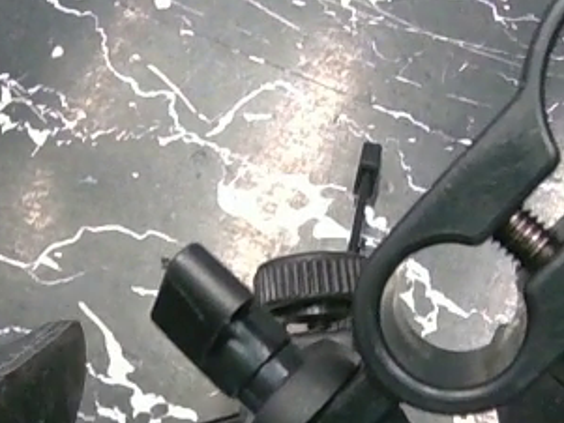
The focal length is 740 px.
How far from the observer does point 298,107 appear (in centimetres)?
30.1

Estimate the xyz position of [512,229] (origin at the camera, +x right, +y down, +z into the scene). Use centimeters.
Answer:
(2.3, 0.2, 7.4)

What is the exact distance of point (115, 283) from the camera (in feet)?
0.953

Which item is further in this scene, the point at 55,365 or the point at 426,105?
the point at 426,105

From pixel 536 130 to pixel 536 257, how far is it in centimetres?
1.3

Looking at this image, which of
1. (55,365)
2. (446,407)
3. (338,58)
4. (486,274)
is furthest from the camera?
(338,58)

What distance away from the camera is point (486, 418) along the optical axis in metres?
0.273

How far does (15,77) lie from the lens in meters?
0.311

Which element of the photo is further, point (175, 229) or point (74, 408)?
point (175, 229)

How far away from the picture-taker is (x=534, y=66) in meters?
0.071

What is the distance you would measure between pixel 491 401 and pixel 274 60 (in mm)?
247

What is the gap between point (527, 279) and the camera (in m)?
0.073

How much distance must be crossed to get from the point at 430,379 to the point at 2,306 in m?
0.250

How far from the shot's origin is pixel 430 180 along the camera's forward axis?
0.292 m

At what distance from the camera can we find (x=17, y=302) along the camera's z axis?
0.955ft

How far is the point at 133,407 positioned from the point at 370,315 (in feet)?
0.738

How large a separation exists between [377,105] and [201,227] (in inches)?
3.40

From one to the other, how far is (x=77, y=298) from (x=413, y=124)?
0.494 feet

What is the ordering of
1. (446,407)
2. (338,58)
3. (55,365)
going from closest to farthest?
1. (446,407)
2. (55,365)
3. (338,58)

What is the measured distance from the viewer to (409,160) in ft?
0.966

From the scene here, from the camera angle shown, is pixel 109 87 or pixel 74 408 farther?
pixel 109 87

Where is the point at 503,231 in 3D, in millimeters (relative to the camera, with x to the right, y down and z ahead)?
(23, 2, 75)

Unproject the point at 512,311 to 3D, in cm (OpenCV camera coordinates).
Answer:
(8.9, 3.9, 28.0)
